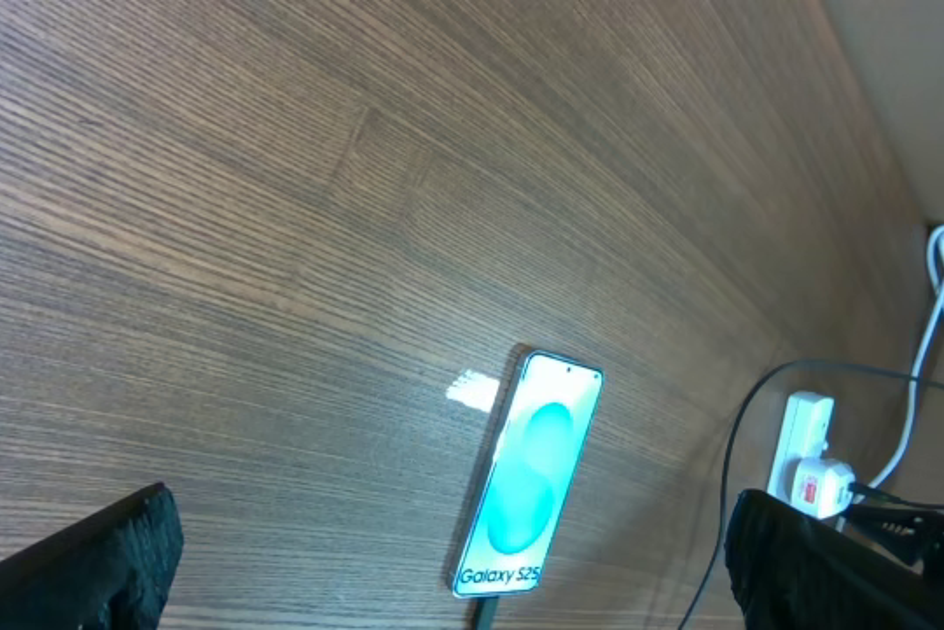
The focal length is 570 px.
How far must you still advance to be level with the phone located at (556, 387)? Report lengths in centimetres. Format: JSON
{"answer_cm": 20.8}
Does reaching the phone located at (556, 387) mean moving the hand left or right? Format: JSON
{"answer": "right"}
